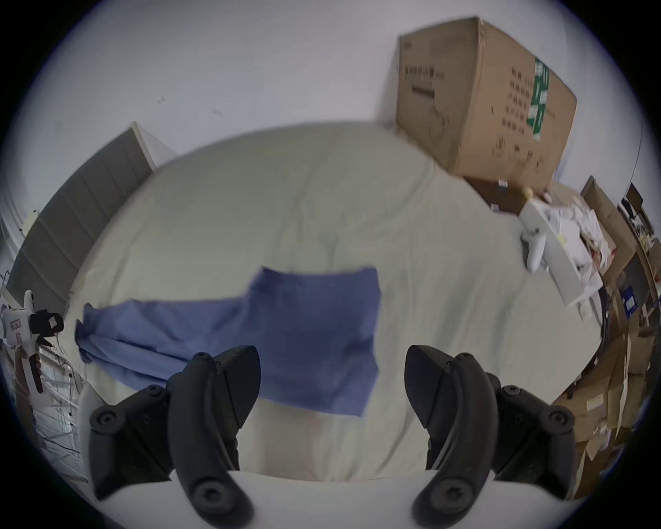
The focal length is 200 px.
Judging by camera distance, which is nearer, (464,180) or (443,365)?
(443,365)

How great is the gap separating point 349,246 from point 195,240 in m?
0.315

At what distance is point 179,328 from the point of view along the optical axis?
0.750 ft

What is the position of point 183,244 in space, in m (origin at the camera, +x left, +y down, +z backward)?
(0.316, -0.045, -0.343)

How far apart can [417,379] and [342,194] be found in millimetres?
373

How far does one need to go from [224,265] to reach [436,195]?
466 millimetres

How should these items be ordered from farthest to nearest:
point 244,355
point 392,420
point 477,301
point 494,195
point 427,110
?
point 427,110, point 494,195, point 477,301, point 392,420, point 244,355

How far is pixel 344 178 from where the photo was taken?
0.435 meters

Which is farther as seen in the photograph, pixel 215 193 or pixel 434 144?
pixel 434 144

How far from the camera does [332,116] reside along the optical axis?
797 millimetres

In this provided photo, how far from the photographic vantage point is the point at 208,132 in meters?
0.773

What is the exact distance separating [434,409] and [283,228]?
1.103 ft

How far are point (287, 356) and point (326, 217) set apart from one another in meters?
0.247

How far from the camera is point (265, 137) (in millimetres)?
706

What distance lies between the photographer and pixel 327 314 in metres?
0.238

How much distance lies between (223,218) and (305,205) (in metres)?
0.182

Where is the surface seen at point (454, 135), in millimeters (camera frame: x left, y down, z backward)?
(-352, -367, -400)

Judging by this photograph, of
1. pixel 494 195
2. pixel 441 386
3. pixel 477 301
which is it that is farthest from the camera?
pixel 494 195

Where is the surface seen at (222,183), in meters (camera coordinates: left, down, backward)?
(0.310, -0.233, -0.476)

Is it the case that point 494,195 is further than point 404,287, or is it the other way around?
point 494,195

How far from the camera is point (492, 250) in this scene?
0.973 ft

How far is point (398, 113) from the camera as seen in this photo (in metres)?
0.750

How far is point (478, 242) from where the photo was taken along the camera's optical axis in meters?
0.309
